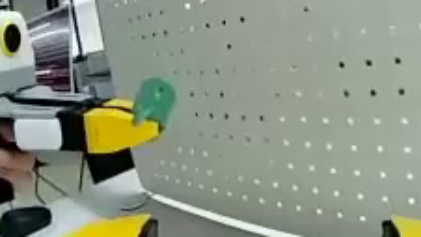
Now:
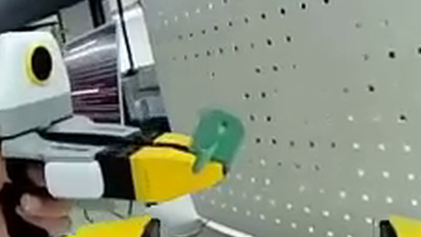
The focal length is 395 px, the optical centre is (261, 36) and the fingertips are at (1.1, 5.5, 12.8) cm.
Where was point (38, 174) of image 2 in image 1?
[8, 130]
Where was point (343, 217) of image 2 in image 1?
[292, 188]
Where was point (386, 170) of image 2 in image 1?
[329, 143]
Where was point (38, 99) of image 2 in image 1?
[8, 69]
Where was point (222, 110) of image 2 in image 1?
[160, 79]
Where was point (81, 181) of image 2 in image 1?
[43, 135]
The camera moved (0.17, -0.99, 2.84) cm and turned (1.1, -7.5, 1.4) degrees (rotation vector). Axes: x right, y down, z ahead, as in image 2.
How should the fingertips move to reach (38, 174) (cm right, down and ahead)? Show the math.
Match in image 1: (8, 130)
Lens distortion: too large to triangulate
Depth: about 19.0 cm
Right of the camera: about -12.8 cm
Down from the camera: about 7.9 cm
From the fingertips = (right, down, depth) - fingertips = (-12.8, 7.9, 19.0) - (1.1, 5.5, 12.8) = (-13.9, 2.4, 6.2) cm
Between the fingers? no
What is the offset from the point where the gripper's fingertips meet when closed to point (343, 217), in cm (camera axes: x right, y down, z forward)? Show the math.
Match in image 1: (292, 188)
Lens distortion: too large to triangulate
Depth: about 35.4 cm
Right of the camera: about 8.0 cm
Down from the camera: about 17.8 cm
From the fingertips = (right, down, depth) - fingertips = (8.0, 17.8, 35.4) - (1.1, 5.5, 12.8) = (6.9, 12.3, 22.6) cm
Between the fingers? no
